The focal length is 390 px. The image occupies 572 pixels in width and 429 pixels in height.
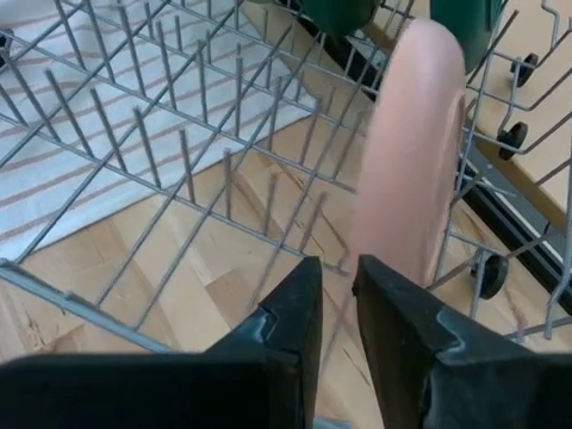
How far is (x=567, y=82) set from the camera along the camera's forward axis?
508 millimetres

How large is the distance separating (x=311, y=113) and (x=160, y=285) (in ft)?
0.80

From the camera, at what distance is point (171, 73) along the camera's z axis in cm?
43.6

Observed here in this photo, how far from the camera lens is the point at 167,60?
0.44m

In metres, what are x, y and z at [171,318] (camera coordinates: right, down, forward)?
(-0.096, 0.087, 0.327)

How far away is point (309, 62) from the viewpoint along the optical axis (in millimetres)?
458

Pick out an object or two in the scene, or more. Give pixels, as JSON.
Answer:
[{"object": "peach-pink plate", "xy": [406, 179]}]

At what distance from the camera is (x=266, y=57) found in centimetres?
44.7

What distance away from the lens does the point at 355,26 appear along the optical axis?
397mm

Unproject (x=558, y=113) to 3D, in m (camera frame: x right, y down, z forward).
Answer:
(0.352, -0.130, 0.478)

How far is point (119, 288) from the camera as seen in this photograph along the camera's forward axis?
0.34 metres

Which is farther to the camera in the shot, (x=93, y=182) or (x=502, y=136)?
(x=502, y=136)

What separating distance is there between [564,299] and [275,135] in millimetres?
332

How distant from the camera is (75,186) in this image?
1.214ft

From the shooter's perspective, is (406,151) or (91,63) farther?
(91,63)

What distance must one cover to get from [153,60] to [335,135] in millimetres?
223

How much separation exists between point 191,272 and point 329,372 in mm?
146

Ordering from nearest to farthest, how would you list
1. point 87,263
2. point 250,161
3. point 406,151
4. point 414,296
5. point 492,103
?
1. point 414,296
2. point 406,151
3. point 87,263
4. point 250,161
5. point 492,103
